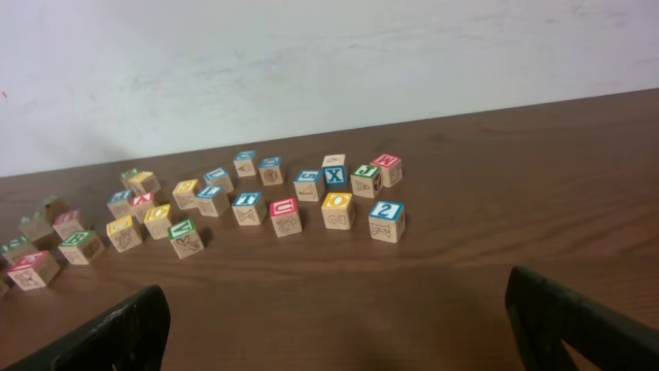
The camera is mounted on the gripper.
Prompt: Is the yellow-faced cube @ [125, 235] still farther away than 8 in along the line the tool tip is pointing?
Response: yes

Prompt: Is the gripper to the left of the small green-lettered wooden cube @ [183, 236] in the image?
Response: no

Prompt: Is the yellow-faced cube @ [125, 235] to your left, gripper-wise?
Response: yes

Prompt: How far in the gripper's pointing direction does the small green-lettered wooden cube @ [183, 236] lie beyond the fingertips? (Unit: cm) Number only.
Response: 25

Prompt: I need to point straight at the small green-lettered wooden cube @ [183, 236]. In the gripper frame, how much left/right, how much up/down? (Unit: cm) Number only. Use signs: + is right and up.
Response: -16, -14

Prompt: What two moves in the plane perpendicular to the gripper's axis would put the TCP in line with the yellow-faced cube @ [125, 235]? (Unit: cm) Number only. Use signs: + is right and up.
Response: -25, -16

